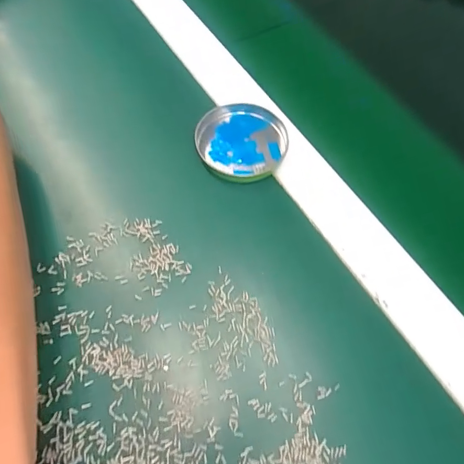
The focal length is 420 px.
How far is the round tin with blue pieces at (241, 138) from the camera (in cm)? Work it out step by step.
Endpoints: (194, 142), (287, 142)
True size ~ 6.9 cm
Apparent size = 287 - 194 = 93 px
Distance = focal length * true size / apparent size = 420 * 6.9 / 93 = 31.2 cm
